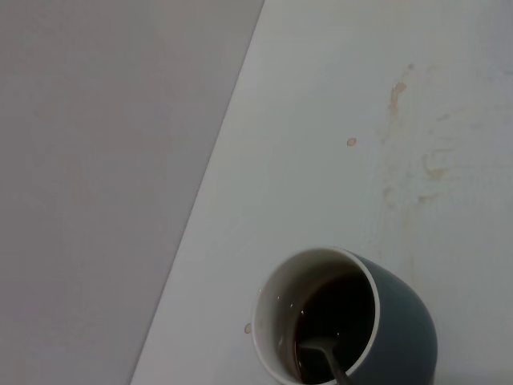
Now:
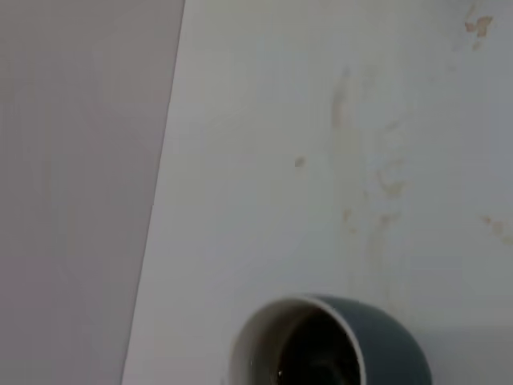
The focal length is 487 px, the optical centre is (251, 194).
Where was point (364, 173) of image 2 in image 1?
[411, 158]
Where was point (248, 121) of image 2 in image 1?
[309, 100]
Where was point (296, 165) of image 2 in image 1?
[348, 144]
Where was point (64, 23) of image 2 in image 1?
out of view
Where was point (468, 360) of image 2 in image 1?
[478, 331]
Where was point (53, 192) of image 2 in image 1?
[126, 131]
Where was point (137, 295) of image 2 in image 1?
[180, 241]
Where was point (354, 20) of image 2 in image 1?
[426, 20]
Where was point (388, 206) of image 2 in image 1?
[428, 189]
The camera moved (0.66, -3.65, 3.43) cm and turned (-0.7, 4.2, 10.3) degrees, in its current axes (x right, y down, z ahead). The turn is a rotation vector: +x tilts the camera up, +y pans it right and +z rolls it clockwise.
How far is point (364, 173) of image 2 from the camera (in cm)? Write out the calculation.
Match in image 1: (411, 158)
Lens distortion: small
With the camera's turn undone = (411, 158) rotated by (0.7, -4.2, -10.3) degrees = (363, 128)
Parallax in y = 128 - 173 = -45 px
Pixels from centre = 128 - 194 = -66 px
Depth = (focal length * move down - pixels from centre * move ahead) / parallax = (487 * (-3.65) - (-66) * 3.43) / (-45) = (-1777.55 - (-226.38)) / (-45) = -1551.17 / (-45) = 34.5 cm
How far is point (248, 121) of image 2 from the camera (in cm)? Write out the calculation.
Match in image 1: (309, 100)
Lens distortion: small
With the camera's turn undone = (309, 100) rotated by (0.7, -4.2, -10.3) degrees = (255, 89)
Parallax in y = 89 - 121 = -32 px
Pixels from centre = 89 - 194 = -105 px
Depth = (focal length * move down - pixels from centre * move ahead) / parallax = (487 * (-3.65) - (-105) * 3.43) / (-32) = (-1777.55 - (-360.15)) / (-32) = -1417.4 / (-32) = 44.3 cm
